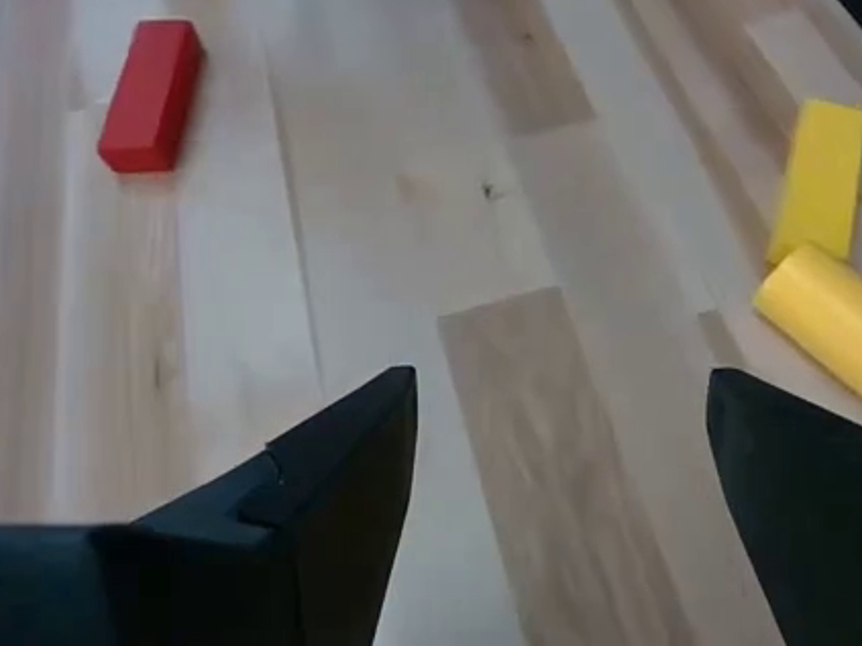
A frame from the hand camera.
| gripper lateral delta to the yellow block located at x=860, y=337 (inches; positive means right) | 3.9 |
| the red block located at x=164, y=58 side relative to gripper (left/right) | left |
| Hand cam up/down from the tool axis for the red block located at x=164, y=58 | up |
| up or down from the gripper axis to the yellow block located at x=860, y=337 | down |
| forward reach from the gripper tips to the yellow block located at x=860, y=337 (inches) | 3.5 |
